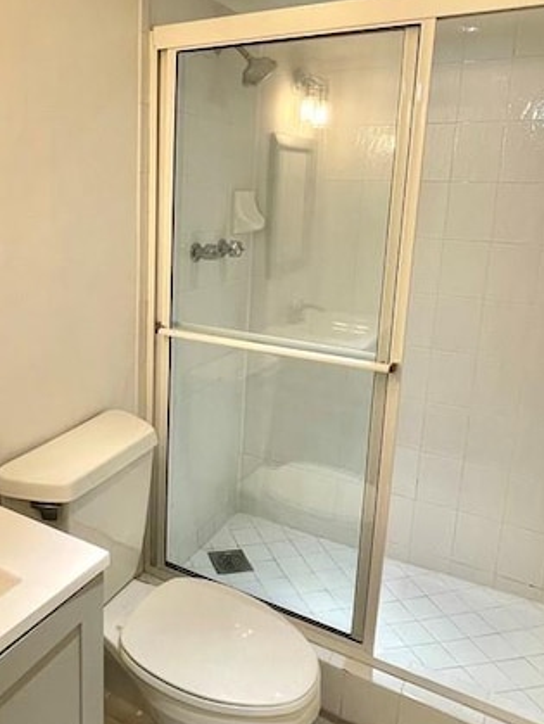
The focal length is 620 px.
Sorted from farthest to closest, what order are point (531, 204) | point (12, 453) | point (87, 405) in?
point (531, 204)
point (87, 405)
point (12, 453)

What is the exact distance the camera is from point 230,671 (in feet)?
5.06

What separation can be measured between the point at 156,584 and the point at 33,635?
2.95ft

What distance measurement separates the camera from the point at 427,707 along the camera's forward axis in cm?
189

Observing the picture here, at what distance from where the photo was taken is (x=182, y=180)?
1.98 meters

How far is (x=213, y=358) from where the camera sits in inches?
87.2

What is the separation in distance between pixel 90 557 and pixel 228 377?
1.24 meters

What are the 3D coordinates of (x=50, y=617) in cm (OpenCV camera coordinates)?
(-38, 43, 103)

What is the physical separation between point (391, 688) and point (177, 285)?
1.36 metres

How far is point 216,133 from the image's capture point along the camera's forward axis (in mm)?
2083

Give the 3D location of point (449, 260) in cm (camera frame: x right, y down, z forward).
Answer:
(64, -39, 243)

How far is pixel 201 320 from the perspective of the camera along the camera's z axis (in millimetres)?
2131

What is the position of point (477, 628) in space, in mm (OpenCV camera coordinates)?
(661, 883, 2330)

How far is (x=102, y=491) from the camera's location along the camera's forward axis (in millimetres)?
1616

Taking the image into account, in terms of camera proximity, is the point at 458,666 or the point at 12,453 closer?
the point at 12,453

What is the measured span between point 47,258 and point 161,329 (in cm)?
57

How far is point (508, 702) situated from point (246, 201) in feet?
5.70

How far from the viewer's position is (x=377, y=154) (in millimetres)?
1911

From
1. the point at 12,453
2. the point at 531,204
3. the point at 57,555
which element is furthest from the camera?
the point at 531,204

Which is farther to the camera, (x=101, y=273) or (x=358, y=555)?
(x=358, y=555)

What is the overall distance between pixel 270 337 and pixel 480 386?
0.86 meters

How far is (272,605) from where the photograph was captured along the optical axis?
2184 millimetres

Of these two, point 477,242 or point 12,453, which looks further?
point 477,242
